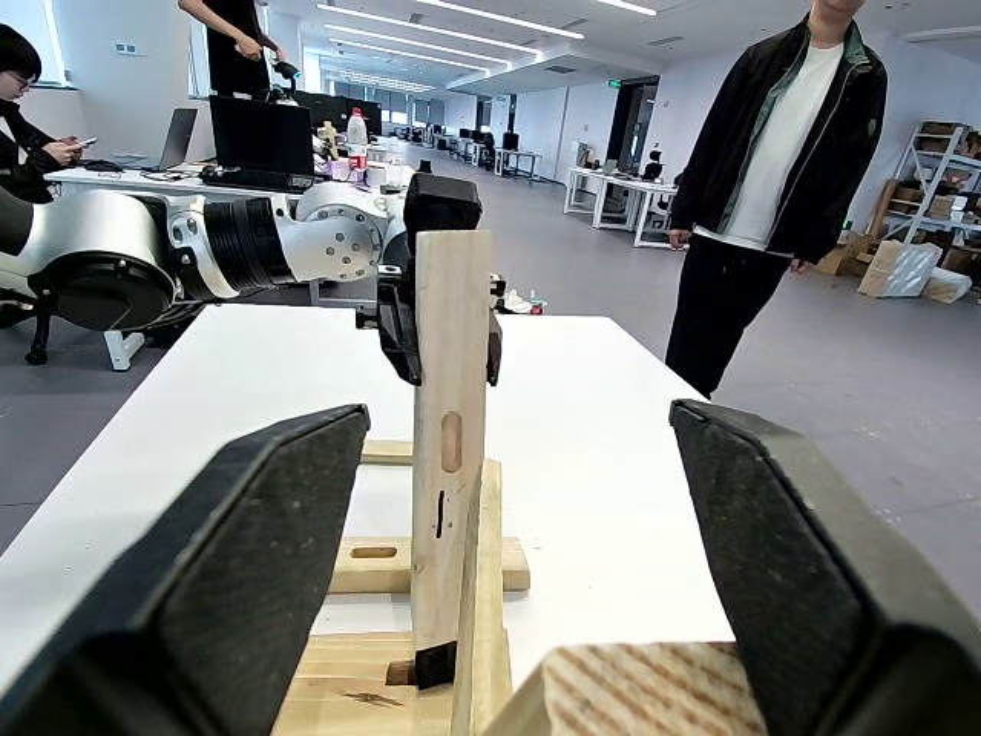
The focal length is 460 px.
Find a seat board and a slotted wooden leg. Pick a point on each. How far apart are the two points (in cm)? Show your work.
Seat board: pixel (376, 675), depth ≈ 25.3 cm
Slotted wooden leg: pixel (452, 462), depth ≈ 24.5 cm
Offset across the image ≈ 12.4 cm
Depth offset = 25.3 - 24.5 = 0.8 cm
Total distance = √(offset across the image² + depth offset²) = √(12.4² + 0.8²) = 12.4 cm
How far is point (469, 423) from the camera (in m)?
0.243
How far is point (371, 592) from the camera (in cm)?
32.6
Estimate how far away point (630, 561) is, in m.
0.371
